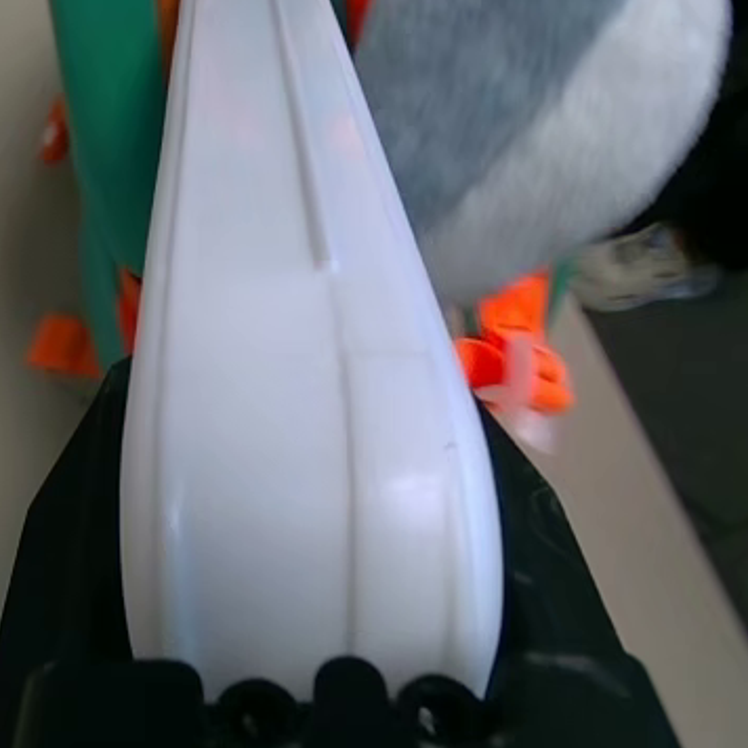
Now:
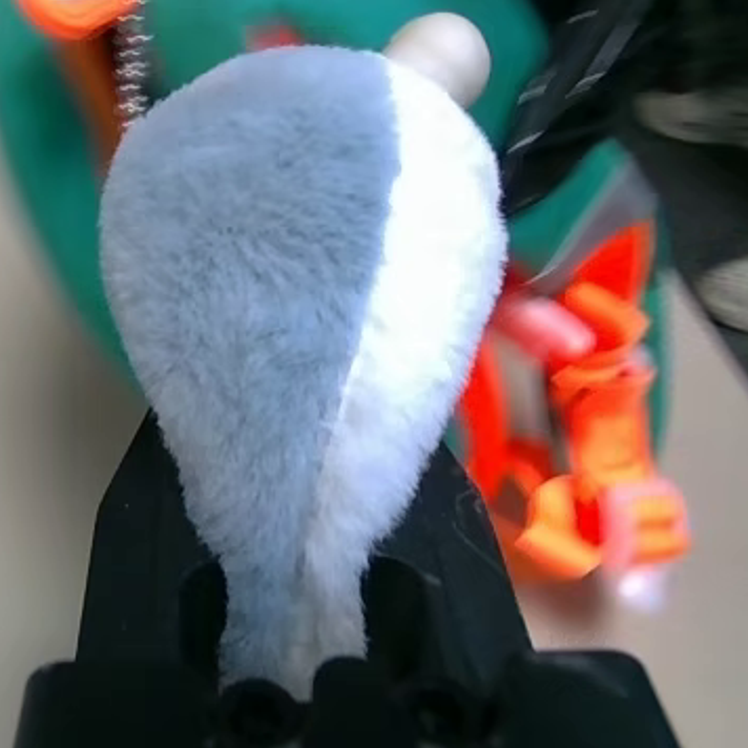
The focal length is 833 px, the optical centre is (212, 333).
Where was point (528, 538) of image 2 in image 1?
hidden
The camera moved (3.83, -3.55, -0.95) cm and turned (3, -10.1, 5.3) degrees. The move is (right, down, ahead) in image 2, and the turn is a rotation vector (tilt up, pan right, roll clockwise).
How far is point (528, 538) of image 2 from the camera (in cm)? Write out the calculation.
Match in image 1: hidden, so can't triangulate
Estimated depth ≈ 25.7 cm
